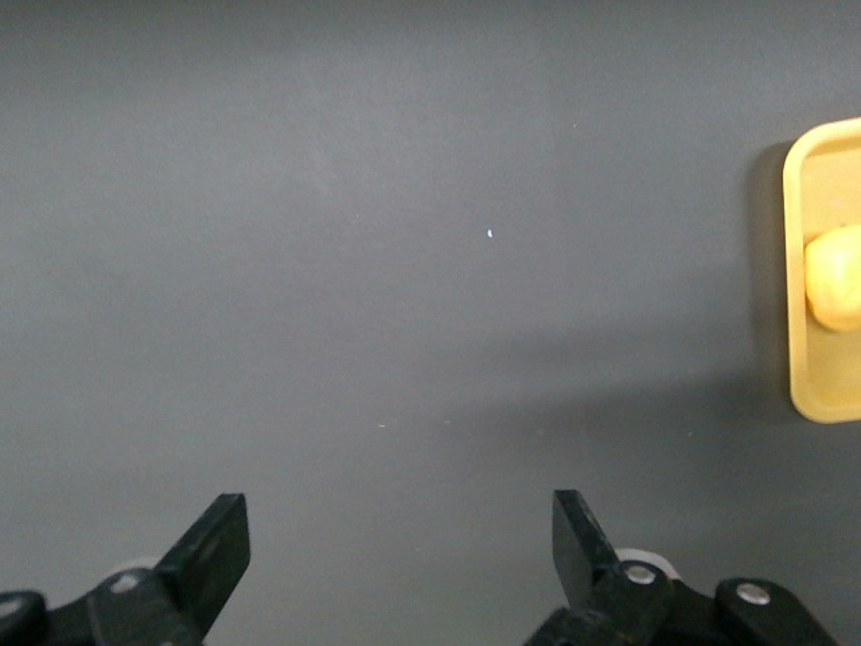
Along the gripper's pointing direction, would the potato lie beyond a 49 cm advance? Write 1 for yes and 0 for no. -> 0
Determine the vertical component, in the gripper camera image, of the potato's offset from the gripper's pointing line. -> 8.2 cm up
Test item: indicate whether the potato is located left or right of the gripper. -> Right
